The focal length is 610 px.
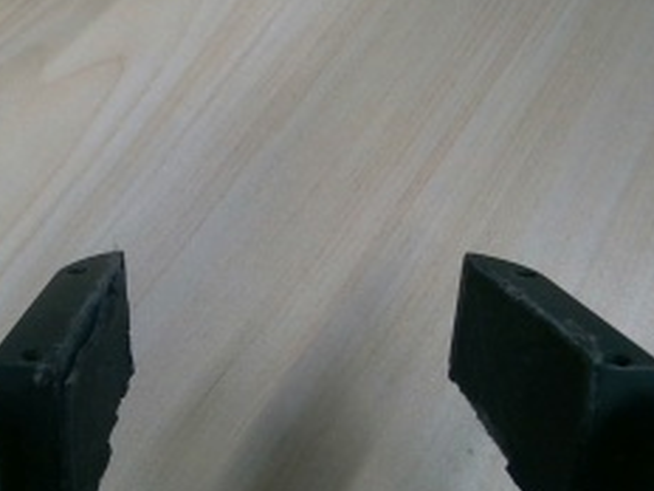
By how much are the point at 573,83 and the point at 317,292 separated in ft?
0.308

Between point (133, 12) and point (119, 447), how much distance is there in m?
0.119

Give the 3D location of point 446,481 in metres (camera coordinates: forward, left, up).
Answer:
(0.131, -0.024, -0.049)

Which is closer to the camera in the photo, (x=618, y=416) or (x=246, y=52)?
(x=618, y=416)

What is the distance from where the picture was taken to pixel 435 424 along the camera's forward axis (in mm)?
135

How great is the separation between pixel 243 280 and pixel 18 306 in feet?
0.173

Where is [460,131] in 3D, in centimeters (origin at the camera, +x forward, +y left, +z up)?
(16.7, -3.4, 3.0)

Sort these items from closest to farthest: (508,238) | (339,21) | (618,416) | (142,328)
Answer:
(618,416)
(142,328)
(508,238)
(339,21)

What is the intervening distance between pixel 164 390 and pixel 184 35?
0.099 m

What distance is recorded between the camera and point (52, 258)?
5.45 inches

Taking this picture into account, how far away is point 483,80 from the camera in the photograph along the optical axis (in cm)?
17.5

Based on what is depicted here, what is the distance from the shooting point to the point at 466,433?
13.6 centimetres

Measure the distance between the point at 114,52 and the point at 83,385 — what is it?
0.396ft

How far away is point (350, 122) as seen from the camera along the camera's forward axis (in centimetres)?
16.4

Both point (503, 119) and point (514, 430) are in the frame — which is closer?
point (514, 430)

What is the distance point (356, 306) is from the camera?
0.144 metres

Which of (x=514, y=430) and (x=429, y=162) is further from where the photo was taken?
(x=429, y=162)

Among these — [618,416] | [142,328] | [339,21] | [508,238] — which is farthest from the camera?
[339,21]

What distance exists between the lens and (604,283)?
15.4cm

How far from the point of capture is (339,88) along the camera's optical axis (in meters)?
0.168

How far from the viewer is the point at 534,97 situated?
0.174 metres

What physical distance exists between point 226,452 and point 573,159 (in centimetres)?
11.4

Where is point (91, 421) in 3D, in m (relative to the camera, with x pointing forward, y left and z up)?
(0.075, 0.030, -0.023)
